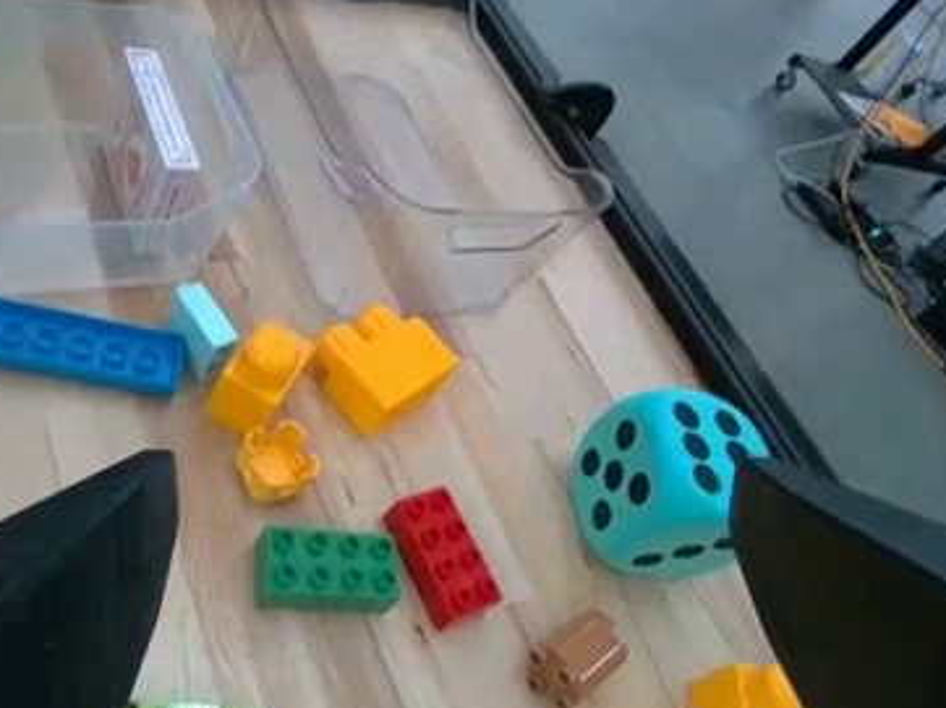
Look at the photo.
If you subtract the horizontal image position of the cyan die @ (659, 448) from that of the blue brick @ (45, 340), measured from the left edge, is the result positive?
1) no 2) yes

1

Would the cyan die @ (659, 448) be cut away before the middle if you cropped the photo bit by bit from its right side?
1) no 2) yes

2

In image coordinates where x increases rightward, what sign, negative or positive, does the horizontal displacement from the blue brick @ (45, 340) to the green brick @ (330, 570) have?
1) negative 2) positive

2

Was the camera aimed too far left to have the green brick @ (330, 570) centred?
1) no 2) yes

1

If you cropped rows off the top of the photo one at a time, which of the blue brick @ (45, 340) or the cyan die @ (659, 448) would disappear first?
1) the cyan die 2) the blue brick

2

